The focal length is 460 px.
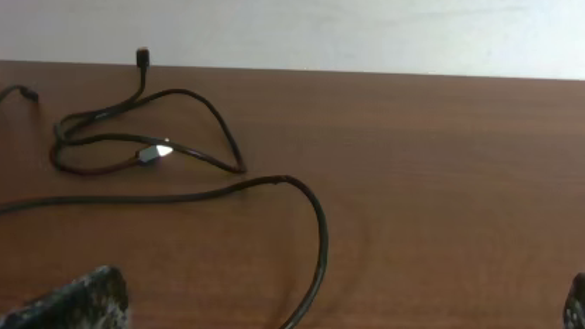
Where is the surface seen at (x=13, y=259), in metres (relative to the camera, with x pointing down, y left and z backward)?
(0.067, 0.198, -0.362)

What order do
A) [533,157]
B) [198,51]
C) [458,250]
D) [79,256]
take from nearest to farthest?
[458,250]
[79,256]
[533,157]
[198,51]

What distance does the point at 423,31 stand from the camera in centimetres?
57.1

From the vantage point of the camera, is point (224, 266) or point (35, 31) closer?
point (224, 266)

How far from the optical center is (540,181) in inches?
15.48

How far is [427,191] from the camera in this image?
393 mm

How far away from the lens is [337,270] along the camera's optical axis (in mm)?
327

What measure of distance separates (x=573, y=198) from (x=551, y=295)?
0.120 m

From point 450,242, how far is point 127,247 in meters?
0.242

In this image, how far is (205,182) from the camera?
426 mm

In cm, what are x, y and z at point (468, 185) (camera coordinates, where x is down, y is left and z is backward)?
(1.9, -15.8, -39.5)

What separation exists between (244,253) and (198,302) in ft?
0.163

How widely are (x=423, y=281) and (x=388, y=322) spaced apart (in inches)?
1.66

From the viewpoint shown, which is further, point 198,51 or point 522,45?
point 198,51

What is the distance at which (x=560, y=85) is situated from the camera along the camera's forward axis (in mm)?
550

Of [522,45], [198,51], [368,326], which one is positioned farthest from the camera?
[198,51]

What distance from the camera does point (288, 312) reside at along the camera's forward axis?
0.990 feet

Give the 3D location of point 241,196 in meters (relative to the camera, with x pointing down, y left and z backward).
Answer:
(0.027, 0.042, -0.404)

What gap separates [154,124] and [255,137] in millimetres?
118

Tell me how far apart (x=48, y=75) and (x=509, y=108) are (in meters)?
0.600

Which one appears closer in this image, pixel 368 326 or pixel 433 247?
pixel 368 326

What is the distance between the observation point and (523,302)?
289mm

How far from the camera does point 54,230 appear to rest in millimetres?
385
